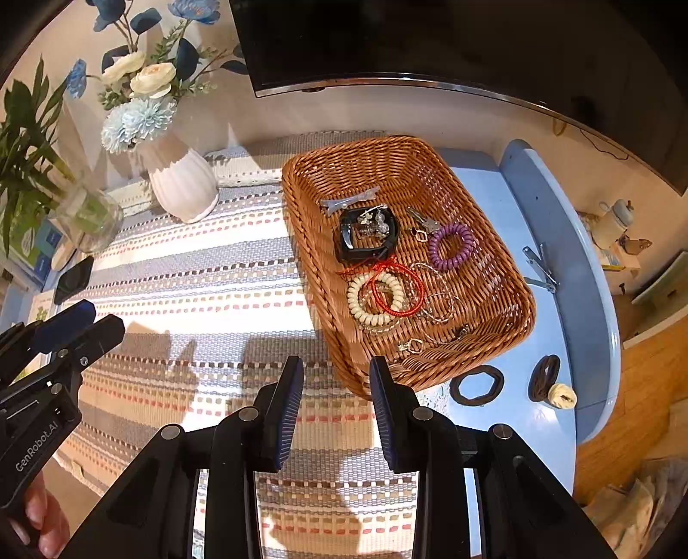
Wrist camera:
The camera is separated from the spot at [548, 179] by 9.7in.
The camera is separated from the spot at [339, 486] by 8.0in.
The camera is separated from the spot at [324, 519] by 7.4in.
The camera is separated from the spot at [325, 364] by 10.1in.
The camera is separated from the spot at [528, 382] by 8.8in.
The camera is separated from the spot at [542, 321] by 9.8in.
